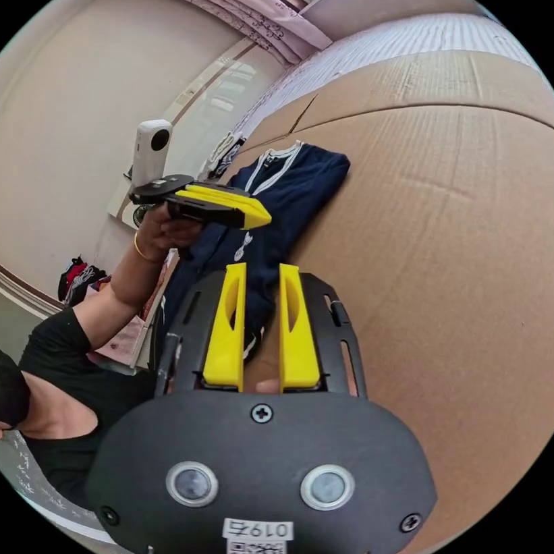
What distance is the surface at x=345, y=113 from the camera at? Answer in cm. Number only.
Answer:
39
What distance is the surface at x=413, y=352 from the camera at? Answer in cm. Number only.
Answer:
15
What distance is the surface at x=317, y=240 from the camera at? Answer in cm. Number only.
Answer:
31
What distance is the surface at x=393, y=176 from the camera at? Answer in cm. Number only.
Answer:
23
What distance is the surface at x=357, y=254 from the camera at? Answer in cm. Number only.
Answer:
24
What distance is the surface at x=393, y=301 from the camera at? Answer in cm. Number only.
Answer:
18
